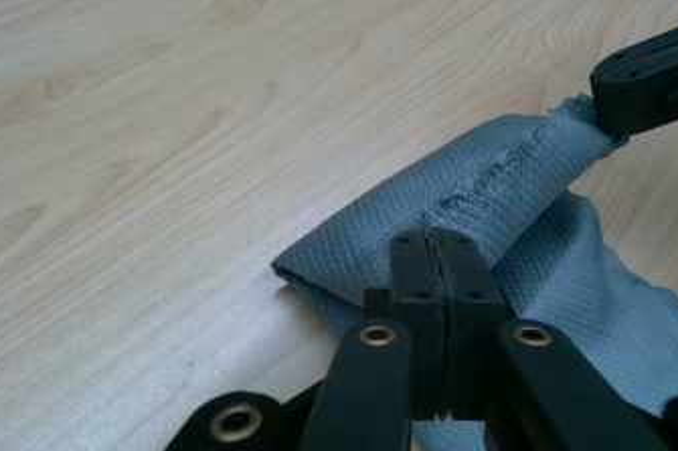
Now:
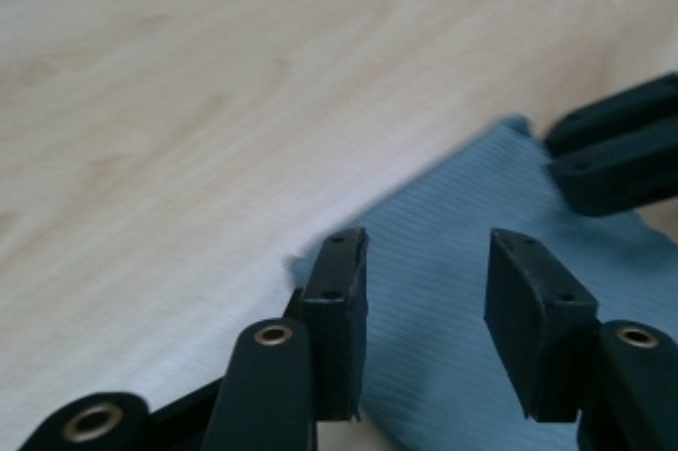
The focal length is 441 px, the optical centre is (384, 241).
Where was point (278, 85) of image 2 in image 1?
[269, 103]
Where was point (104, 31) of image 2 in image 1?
[114, 54]
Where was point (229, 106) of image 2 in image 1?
[228, 119]
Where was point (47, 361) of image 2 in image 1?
[82, 323]
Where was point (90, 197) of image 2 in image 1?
[110, 192]
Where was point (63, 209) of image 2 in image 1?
[88, 202]
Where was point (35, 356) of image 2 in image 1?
[72, 320]
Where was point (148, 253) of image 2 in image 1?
[164, 238]
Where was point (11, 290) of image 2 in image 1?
[46, 267]
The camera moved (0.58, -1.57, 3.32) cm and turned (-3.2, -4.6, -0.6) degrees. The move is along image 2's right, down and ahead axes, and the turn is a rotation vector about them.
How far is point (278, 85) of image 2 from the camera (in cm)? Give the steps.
Match in image 1: (269, 103)
Lens distortion: small
With the camera's turn undone = (269, 103) rotated by (3.2, 4.6, 0.6) degrees = (306, 77)
Shift in x = 306 - 278 = 28 px
Pixels from centre = 306 - 384 = -78 px
Depth = (focal length * move right - pixels from centre * move ahead) / shift = (441 * 0.58 - (-78) * 3.32) / 28 = (255.78 - (-258.96)) / 28 = 514.74 / 28 = 18.4 cm
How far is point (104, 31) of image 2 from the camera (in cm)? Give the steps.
Match in image 1: (114, 54)
Lens distortion: small
With the camera's turn undone = (114, 54) rotated by (3.2, 4.6, 0.6) degrees = (157, 31)
Shift in x = 157 - 104 = 53 px
Pixels from centre = 157 - 384 = -227 px
Depth = (focal length * move right - pixels from centre * move ahead) / shift = (441 * 0.58 - (-227) * 3.32) / 53 = (255.78 - (-753.64)) / 53 = 1009.42 / 53 = 19.0 cm
